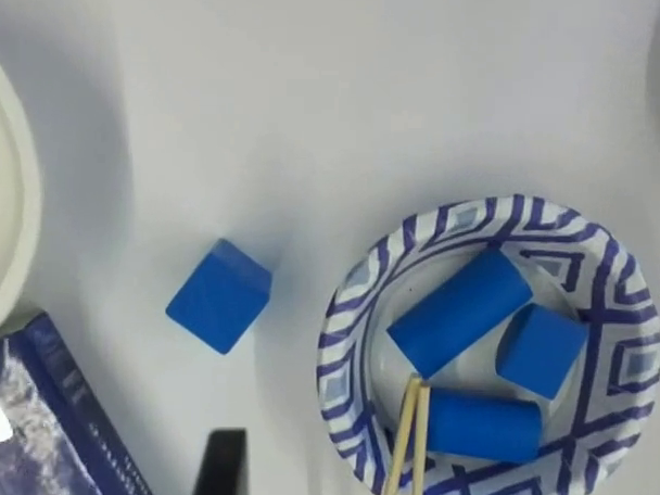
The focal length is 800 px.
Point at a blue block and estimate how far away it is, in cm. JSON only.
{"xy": [224, 293], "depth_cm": 30.3}
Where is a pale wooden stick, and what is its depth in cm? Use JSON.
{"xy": [413, 385], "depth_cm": 32.9}
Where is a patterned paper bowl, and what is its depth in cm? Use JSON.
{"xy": [484, 494], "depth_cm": 37.1}
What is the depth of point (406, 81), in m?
0.34
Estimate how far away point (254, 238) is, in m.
0.36
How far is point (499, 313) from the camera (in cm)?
34.2
